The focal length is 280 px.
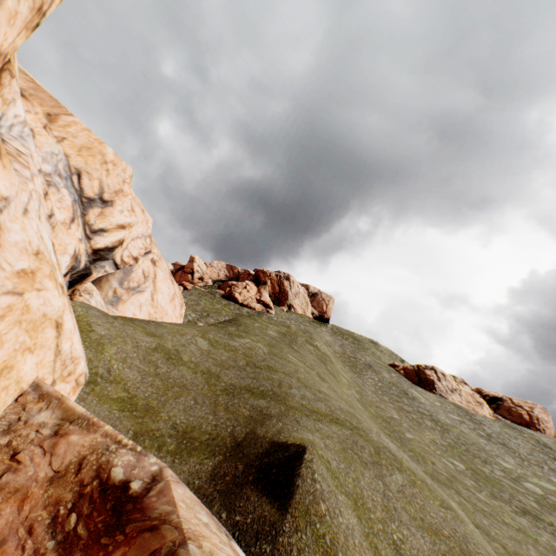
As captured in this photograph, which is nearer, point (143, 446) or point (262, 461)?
point (262, 461)

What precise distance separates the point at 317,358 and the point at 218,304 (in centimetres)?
3451

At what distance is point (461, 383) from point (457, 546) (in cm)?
7947

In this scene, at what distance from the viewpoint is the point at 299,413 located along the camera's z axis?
9.59 metres

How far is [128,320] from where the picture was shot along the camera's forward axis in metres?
13.4

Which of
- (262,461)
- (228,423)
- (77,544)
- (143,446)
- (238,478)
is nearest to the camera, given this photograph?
(77,544)

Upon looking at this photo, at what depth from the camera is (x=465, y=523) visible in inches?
309

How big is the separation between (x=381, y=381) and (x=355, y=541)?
35.9 meters

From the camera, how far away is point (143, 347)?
1123 cm

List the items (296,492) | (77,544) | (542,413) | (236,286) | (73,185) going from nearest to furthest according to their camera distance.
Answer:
1. (77,544)
2. (296,492)
3. (73,185)
4. (542,413)
5. (236,286)

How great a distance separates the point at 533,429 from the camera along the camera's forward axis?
43.4 m

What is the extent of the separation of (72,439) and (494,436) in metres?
42.4

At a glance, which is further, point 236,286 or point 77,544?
point 236,286

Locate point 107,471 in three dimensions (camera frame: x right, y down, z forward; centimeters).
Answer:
(-280, 317, 456)

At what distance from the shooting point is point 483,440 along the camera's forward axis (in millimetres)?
28859

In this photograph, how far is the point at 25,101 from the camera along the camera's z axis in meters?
10.2

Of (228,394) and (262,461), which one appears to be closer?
(262,461)

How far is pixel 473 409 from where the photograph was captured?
4519 cm

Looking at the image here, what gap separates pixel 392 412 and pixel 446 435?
5.01 metres

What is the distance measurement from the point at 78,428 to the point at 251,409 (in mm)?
5277

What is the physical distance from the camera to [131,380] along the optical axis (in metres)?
9.26

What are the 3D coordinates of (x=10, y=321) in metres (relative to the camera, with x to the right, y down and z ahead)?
(-4.62, 0.76, 4.81)

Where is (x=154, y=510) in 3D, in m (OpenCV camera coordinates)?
(-1.76, 3.31, 3.96)
